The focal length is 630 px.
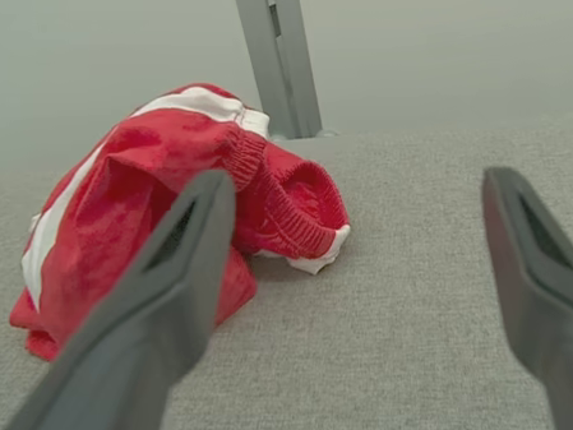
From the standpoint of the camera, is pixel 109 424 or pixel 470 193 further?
pixel 470 193

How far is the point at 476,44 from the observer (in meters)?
0.739

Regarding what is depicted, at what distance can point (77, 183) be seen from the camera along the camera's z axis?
296 mm

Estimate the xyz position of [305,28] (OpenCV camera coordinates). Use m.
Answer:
(0.025, -0.233, 0.769)

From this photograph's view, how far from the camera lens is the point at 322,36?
2.530ft

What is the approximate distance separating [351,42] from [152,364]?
0.732m

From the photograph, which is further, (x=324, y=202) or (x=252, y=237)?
(x=324, y=202)

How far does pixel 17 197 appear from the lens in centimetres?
52.9

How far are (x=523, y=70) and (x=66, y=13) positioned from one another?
1.940 ft

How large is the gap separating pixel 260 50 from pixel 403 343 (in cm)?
57.6

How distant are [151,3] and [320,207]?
1.747 ft

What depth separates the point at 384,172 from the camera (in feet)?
1.449

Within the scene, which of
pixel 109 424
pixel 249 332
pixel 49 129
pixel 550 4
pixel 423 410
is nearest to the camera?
pixel 109 424

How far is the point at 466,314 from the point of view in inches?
12.08

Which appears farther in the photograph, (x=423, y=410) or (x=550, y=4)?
(x=550, y=4)

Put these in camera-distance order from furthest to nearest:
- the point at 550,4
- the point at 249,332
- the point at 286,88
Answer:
the point at 286,88, the point at 550,4, the point at 249,332

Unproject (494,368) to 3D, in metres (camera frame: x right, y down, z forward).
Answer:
(0.091, 0.066, 0.279)

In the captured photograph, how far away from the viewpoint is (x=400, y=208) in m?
0.395

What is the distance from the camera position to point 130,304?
8.3 cm

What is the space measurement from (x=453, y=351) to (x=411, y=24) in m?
0.542

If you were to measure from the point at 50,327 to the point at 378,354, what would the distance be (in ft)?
0.499

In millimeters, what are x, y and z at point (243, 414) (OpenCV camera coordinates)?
(-18, 85, 289)

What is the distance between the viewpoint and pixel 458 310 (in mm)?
311
